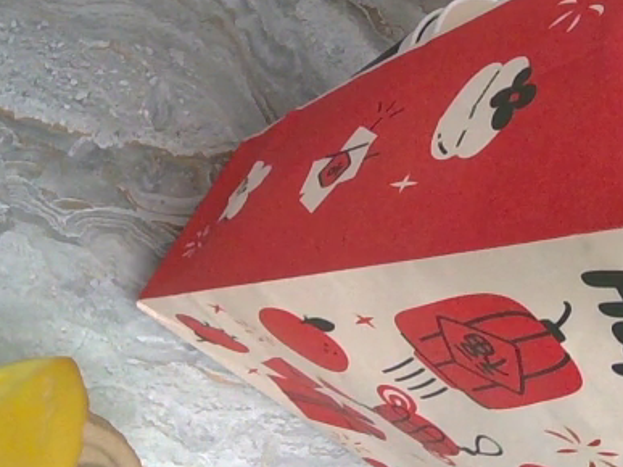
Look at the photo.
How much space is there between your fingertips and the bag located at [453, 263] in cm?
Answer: 5.6 centimetres
